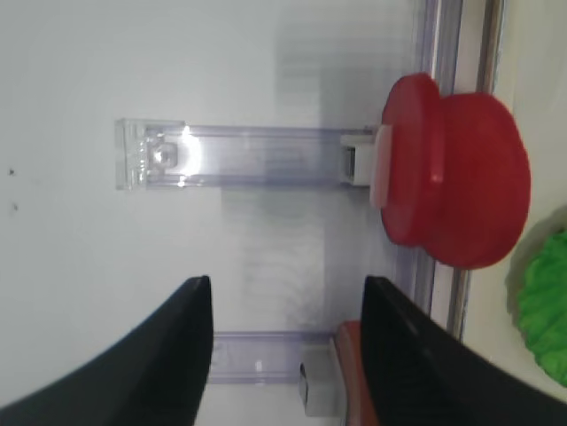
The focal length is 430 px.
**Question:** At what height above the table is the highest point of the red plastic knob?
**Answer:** 8.5 cm.

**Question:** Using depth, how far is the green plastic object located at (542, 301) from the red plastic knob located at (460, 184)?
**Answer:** 11.6 cm.

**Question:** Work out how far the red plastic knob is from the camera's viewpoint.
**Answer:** 19.3 cm.

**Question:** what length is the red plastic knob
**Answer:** 8.0 cm.

